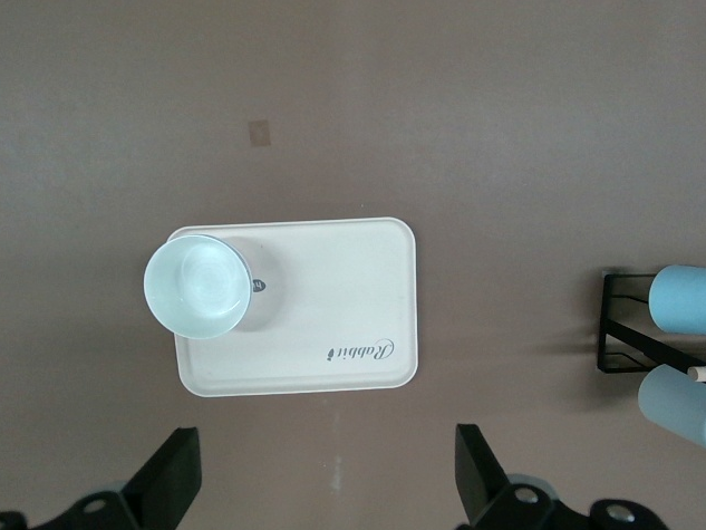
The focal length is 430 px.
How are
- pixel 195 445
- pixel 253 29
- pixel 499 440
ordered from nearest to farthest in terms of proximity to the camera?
pixel 195 445 < pixel 253 29 < pixel 499 440

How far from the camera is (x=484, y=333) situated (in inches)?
22.02

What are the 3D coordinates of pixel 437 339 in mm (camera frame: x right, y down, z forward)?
(110, 97, 560)

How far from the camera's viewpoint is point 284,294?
21.48 inches

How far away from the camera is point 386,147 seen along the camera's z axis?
0.520 metres

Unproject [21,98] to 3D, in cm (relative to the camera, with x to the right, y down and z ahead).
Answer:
(-38.5, -19.3, 50.6)

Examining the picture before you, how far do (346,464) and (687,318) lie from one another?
17.42 inches

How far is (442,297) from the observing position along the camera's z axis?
1.807 feet

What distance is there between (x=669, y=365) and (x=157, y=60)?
0.652 m

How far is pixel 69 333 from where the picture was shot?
0.551 metres

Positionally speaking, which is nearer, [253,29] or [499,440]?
[253,29]

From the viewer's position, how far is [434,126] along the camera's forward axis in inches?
20.34

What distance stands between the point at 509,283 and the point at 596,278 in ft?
0.373

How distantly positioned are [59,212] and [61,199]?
0.66 inches

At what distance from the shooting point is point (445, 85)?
509mm

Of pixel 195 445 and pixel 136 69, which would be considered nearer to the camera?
pixel 195 445

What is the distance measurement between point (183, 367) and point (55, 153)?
30.1 centimetres

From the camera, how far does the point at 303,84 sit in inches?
19.96

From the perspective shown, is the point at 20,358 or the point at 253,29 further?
the point at 20,358

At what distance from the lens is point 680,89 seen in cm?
51.3

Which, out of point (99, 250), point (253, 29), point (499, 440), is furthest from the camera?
point (499, 440)

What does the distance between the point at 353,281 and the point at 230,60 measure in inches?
11.70

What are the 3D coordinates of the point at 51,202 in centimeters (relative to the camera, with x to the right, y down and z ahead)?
(-36.6, -7.6, 52.5)
